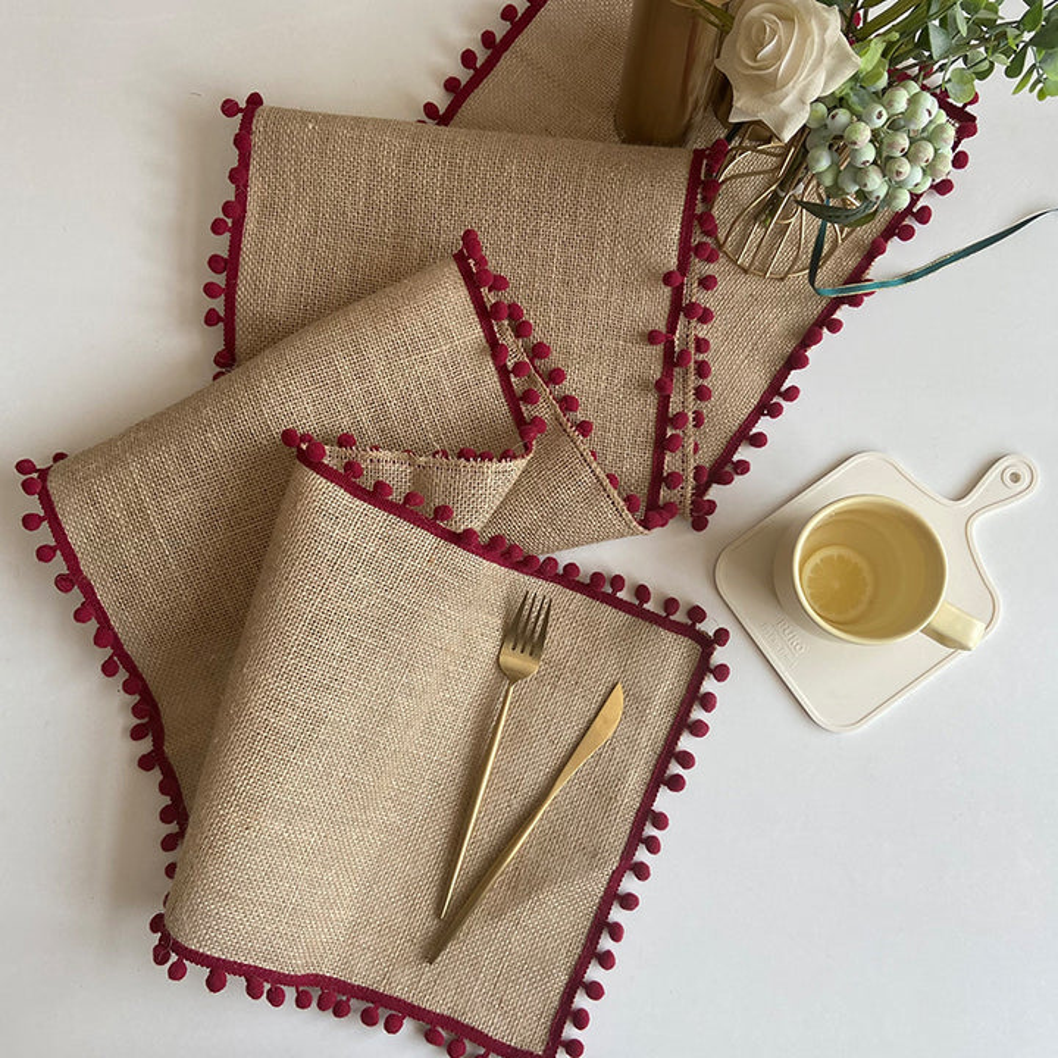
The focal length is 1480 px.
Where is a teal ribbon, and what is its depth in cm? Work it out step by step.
Pixel: (917, 271)
Opposite edges: (811, 282), (1055, 212)
Size in pixels = √((1055 − 811)² + (282 − 212)²) = 254 px
Real size ≈ 14.8 cm
Depth = focal length × real size ÷ size in pixels = 1480 × 14.8 ÷ 254 = 86.2 cm
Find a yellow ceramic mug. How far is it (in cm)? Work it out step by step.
Pixel: (870, 576)
Opposite edges: (782, 542), (983, 625)
Size in pixels = √((983 − 782)² + (625 − 542)²) = 217 px
Real size ≈ 13.2 cm
Depth = focal length × real size ÷ size in pixels = 1480 × 13.2 ÷ 217 = 90.0 cm
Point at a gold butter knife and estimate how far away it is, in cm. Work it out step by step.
Pixel: (523, 833)
Opposite edges: (429, 960), (623, 689)
Size in pixels = √((623 − 429)² + (960 − 689)²) = 333 px
Real size ≈ 20.4 cm
Depth = focal length × real size ÷ size in pixels = 1480 × 20.4 ÷ 333 = 90.7 cm
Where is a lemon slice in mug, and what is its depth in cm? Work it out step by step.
Pixel: (838, 584)
Opposite edges: (822, 547), (853, 620)
Size in pixels = √((853 − 822)² + (620 − 547)²) = 79 px
Real size ≈ 4.9 cm
Depth = focal length × real size ÷ size in pixels = 1480 × 4.9 ÷ 79 = 91.8 cm
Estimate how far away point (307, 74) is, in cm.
94.8
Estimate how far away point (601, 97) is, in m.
0.952
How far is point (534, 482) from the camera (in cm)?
89.4
